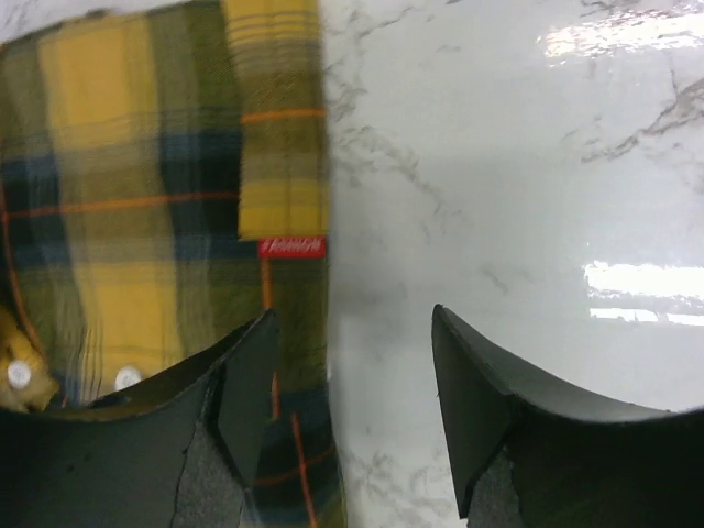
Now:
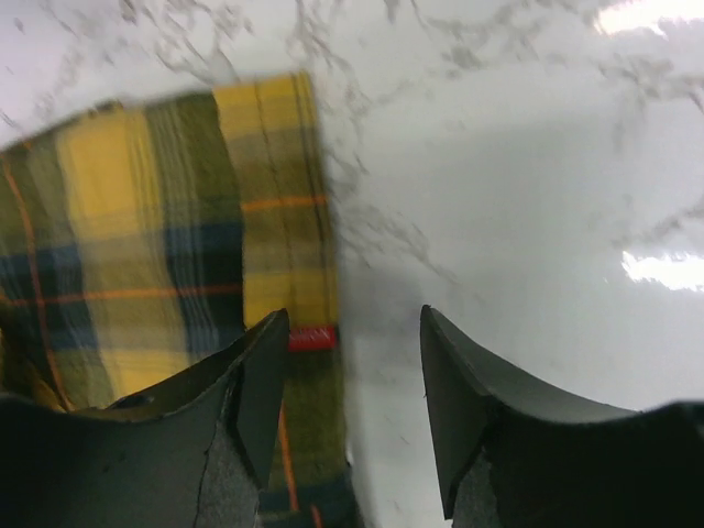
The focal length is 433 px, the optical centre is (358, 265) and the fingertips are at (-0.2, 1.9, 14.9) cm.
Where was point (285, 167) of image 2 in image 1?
[290, 80]
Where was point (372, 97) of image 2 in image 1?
[376, 18]
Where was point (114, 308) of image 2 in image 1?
[94, 220]
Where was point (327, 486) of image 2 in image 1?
[307, 394]
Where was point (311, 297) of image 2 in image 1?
[306, 205]
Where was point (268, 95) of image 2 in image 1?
[278, 6]
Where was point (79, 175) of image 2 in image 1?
[64, 81]
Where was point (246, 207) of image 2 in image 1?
[248, 118]
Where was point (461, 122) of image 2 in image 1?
[458, 46]
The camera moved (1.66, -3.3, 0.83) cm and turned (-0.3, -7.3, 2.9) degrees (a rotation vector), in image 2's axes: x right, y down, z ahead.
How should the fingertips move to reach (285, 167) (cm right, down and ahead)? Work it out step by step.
Match in image 1: (290, 80)
Lens distortion: small
With the camera's turn undone = (290, 80) rotated by (0.3, 7.3, -2.9) degrees = (336, 82)
Parallax in y = 82 − 167 = -85 px
Pixels from centre = 82 − 265 = -183 px
Depth = (focal length × move down − pixels from centre × move ahead) ÷ parallax = (433 × (-3.3) − (-183) × 0.83) ÷ (-85) = (-1428.9 − (-151.89)) ÷ (-85) = -1277.01 ÷ (-85) = 15.0 cm
Right of the camera = (x − centre x) × depth ÷ focal length = (285 − 358) × 15.0 ÷ 433 = -2.5 cm
Down from the camera = (y − centre y) × depth ÷ focal length = (167 − 265) × 15.0 ÷ 433 = -3.4 cm
From the fingertips = (right, down, depth) − fingertips = (-2.5, -3.4, 15.0) − (-0.2, 1.9, 14.9) = (-2.3, -5.3, 0.1) cm
Would the fingertips close on that exact spot? no
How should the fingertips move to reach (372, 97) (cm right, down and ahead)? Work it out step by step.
Match in image 1: (376, 18)
Lens distortion: small
With the camera's turn undone = (376, 18) rotated by (0.3, 7.3, -2.9) degrees = (419, 10)
Parallax in y = 10 − 97 = -87 px
Pixels from centre = 10 − 265 = -255 px
Depth = (focal length × move down − pixels from centre × move ahead) ÷ parallax = (433 × (-3.3) − (-255) × 0.83) ÷ (-87) = (-1428.9 − (-211.65)) ÷ (-87) = -1217.25 ÷ (-87) = 14.0 cm
Right of the camera = (x − centre x) × depth ÷ focal length = (372 − 358) × 14.0 ÷ 433 = 0.5 cm
Down from the camera = (y − centre y) × depth ÷ focal length = (97 − 265) × 14.0 ÷ 433 = -5.4 cm
From the fingertips = (right, down, depth) − fingertips = (0.5, -5.4, 14.0) − (-0.2, 1.9, 14.9) = (0.7, -7.3, -0.9) cm
Would the fingertips close on that exact spot? no
